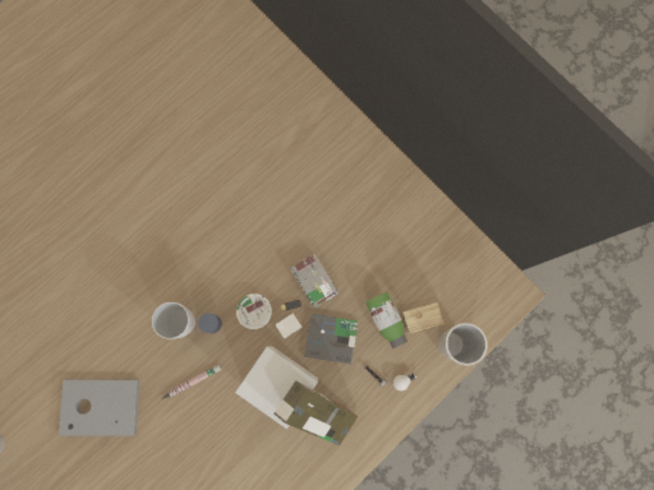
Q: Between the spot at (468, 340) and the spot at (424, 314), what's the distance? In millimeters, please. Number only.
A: 87
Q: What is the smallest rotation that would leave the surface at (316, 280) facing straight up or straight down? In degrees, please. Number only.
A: 0
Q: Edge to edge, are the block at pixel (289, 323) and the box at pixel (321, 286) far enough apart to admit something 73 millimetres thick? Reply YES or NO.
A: NO.
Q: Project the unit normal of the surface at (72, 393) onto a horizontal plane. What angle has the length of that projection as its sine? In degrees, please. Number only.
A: 1
